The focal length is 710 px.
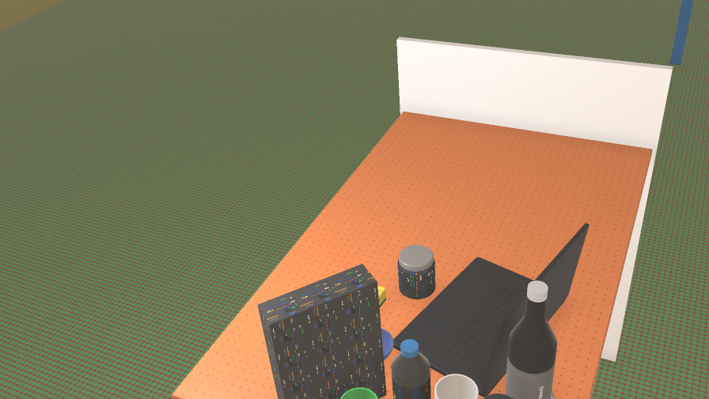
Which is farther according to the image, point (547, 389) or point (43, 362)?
point (43, 362)

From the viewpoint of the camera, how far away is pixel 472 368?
132.1 cm

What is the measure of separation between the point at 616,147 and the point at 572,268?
663mm

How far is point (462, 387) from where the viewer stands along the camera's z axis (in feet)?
3.97

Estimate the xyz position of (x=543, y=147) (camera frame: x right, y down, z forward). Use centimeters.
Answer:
(51.9, -14.2, 194.7)

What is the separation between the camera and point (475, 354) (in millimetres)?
1348

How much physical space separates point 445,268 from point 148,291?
65.27 inches

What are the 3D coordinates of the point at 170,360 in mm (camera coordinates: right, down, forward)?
(-660, 577, 2539)

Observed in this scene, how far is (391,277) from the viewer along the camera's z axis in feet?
5.13

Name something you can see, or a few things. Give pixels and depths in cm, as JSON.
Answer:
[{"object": "box", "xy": [326, 337], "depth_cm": 115.1}, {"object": "bottle", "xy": [532, 349], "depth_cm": 110.4}, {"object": "jar", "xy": [416, 271], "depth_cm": 145.4}, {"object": "laptop", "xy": [476, 313], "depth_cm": 143.5}]

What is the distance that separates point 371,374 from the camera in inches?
49.24

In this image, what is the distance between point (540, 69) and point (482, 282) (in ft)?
2.29

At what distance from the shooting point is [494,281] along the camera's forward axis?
1510mm

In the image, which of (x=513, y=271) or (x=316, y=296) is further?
(x=513, y=271)

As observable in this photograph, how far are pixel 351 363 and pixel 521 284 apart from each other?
18.36 inches

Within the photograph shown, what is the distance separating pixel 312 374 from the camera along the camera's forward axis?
1.18m

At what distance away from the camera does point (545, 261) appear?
61.64 inches

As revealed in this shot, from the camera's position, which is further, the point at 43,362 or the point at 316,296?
the point at 43,362
